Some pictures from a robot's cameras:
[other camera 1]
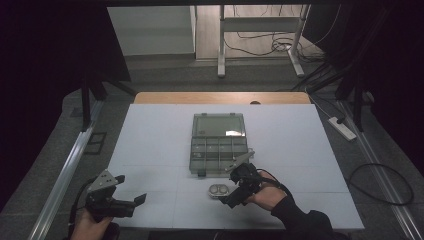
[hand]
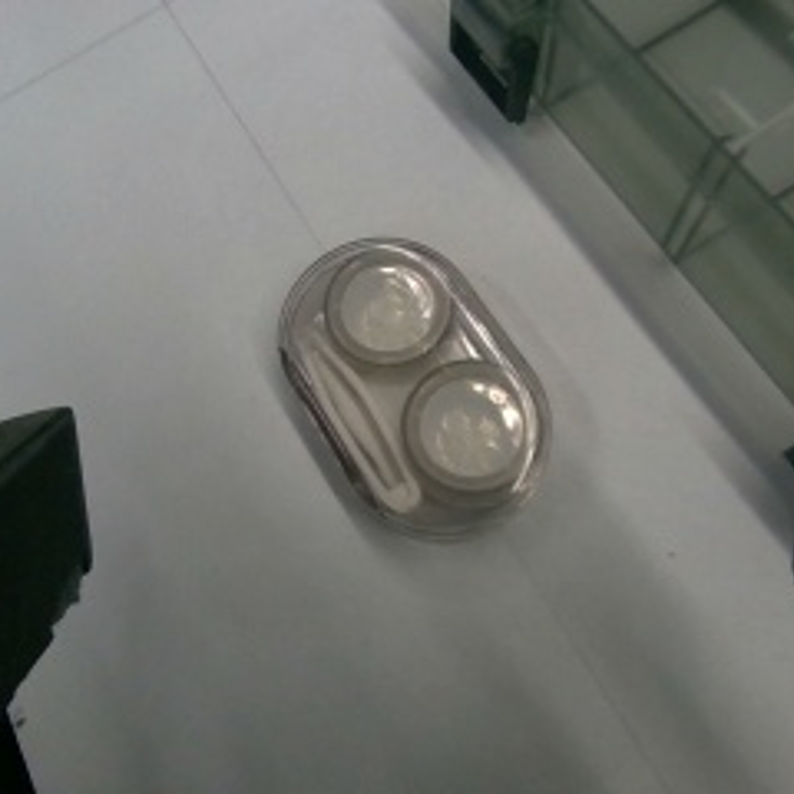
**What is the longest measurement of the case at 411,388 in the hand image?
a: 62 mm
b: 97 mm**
a: 62 mm

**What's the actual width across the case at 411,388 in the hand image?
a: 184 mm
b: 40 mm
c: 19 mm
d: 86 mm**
b: 40 mm

